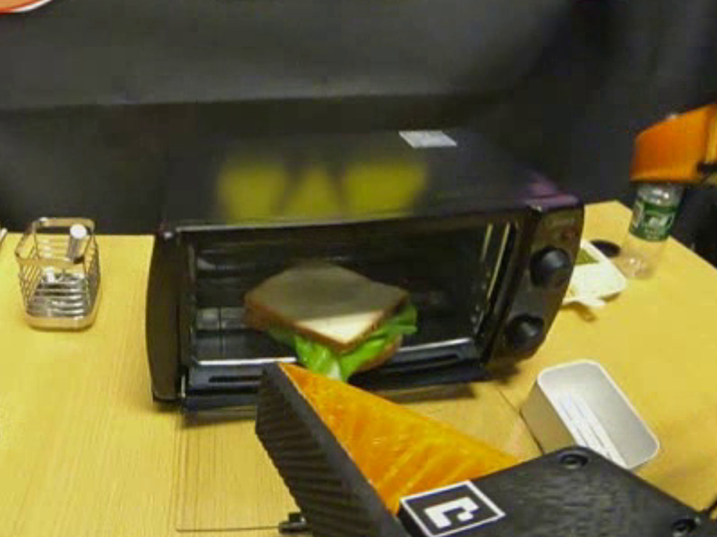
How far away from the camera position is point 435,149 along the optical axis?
52.8 centimetres

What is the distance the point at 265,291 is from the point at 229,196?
4.32 inches

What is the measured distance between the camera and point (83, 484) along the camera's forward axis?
14.28 inches

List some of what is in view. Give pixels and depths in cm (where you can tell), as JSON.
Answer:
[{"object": "small wire rack", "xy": [60, 273]}, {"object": "white rectangular tray", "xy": [592, 412]}, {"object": "black electric oven", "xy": [365, 263], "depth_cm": 55.1}, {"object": "wooden table", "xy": [85, 476], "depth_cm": 36.9}]

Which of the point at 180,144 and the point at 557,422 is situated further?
the point at 180,144

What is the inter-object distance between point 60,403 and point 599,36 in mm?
942

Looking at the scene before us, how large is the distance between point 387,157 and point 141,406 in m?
0.32

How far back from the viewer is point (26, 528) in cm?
31.3

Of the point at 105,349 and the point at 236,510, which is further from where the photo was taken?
the point at 105,349

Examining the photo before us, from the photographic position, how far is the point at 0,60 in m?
0.59

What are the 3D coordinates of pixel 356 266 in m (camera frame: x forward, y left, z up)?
(0.544, 0.002, 0.002)

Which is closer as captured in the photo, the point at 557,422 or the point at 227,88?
the point at 557,422

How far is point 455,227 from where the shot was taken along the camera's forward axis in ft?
1.33

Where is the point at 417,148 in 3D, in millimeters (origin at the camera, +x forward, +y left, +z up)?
(531, -59, 123)

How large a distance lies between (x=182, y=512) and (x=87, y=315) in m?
0.26

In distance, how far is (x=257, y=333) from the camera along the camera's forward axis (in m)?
0.48

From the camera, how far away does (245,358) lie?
1.491ft

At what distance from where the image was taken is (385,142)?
21.37 inches
